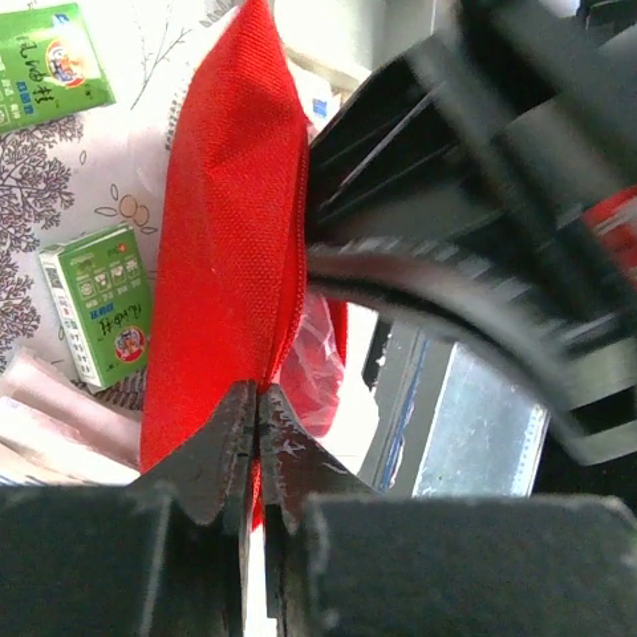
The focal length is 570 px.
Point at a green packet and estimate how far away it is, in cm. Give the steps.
Position in the image: (90, 266)
Endpoints: (83, 238), (129, 375)
Size in the image = √((129 − 83)² + (375 − 238)²) = 145 px
Physical size ≈ 6.1 cm
Distance = focal length × physical size ÷ size in the image = 570 × 6.1 ÷ 145 = 24.0 cm
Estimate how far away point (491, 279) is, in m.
0.103
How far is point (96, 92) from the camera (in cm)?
20.3
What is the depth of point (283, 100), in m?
0.151
